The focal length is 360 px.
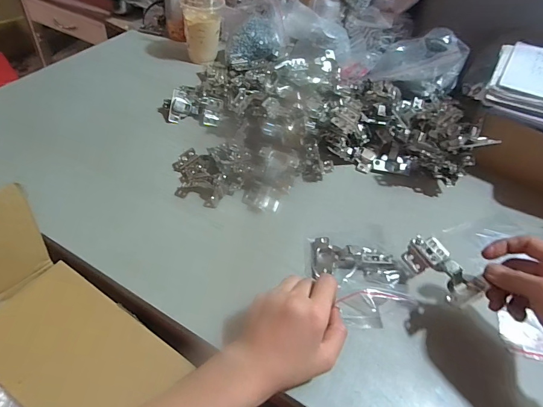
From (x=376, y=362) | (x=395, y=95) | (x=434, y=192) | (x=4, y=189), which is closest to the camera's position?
(x=4, y=189)

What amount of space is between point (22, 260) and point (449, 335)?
0.483 metres

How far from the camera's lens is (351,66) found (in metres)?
0.764

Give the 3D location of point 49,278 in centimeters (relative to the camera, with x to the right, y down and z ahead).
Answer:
(-31.1, 10.5, 47.1)

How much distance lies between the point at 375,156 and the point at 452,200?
132 millimetres

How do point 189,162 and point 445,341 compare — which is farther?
point 189,162

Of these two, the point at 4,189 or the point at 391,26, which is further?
the point at 391,26

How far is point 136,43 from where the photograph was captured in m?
0.789

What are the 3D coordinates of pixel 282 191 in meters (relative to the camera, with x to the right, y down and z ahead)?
(0.015, -0.017, 0.516)

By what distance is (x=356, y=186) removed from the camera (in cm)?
57.0

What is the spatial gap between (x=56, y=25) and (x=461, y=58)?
3.994 ft

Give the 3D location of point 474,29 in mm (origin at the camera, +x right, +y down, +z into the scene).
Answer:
(396, -342, 738)

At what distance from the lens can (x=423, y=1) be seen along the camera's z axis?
769 millimetres

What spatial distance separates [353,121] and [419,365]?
35.7cm

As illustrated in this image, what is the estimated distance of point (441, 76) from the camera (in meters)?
0.725

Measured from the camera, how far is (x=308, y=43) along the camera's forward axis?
757mm

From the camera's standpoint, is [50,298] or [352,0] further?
[352,0]

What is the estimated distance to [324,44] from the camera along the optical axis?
0.742 m

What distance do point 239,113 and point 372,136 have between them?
0.753 ft

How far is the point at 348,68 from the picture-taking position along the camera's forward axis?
763 millimetres

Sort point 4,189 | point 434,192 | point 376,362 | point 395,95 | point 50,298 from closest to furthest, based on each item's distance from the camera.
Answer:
point 4,189 < point 376,362 < point 50,298 < point 434,192 < point 395,95

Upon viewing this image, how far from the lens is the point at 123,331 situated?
1.842ft

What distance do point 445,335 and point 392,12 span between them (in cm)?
66.4
